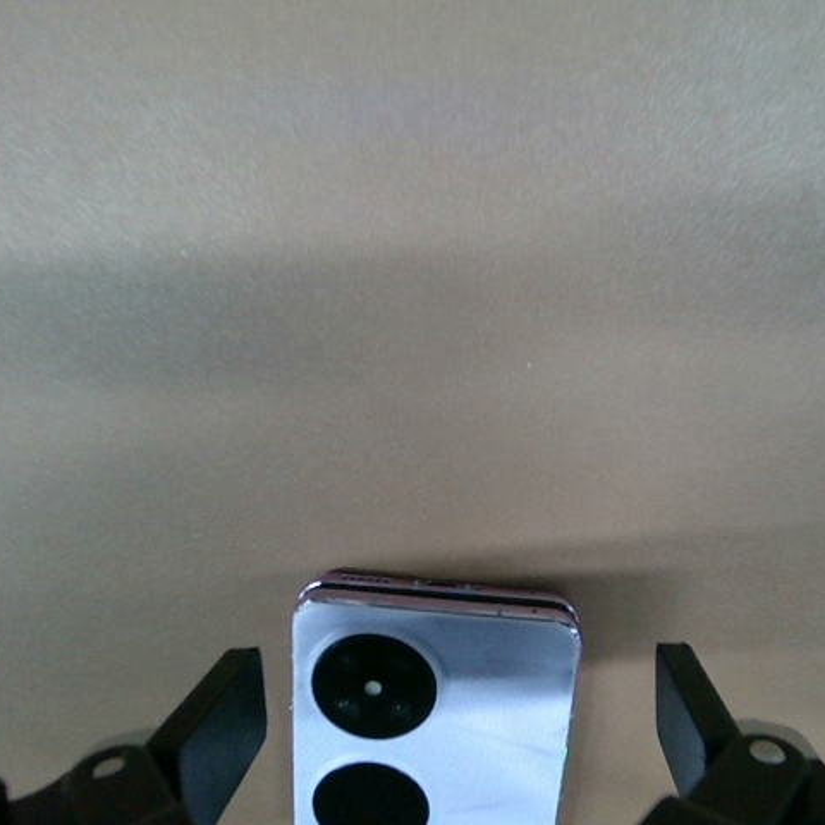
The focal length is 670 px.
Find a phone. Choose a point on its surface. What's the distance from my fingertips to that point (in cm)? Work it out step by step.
Where the fingertips would meet: pixel (460, 657), depth ≈ 16.4 cm
Phone: pixel (437, 686), depth ≈ 16.6 cm
Ahead = object depth - fingertip depth = 16.6 - 16.4 = 0.2 cm
Right of the fingertips ≈ -0.6 cm
Down from the fingertips ≈ 0.8 cm
Total distance = sqrt(ahead^2 + right^2 + down^2) = sqrt(0.2^2 + (-0.6)^2 + 0.8^2) = 1.0 cm
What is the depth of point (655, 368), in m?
0.162
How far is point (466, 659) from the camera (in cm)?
16.4
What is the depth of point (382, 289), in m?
0.159
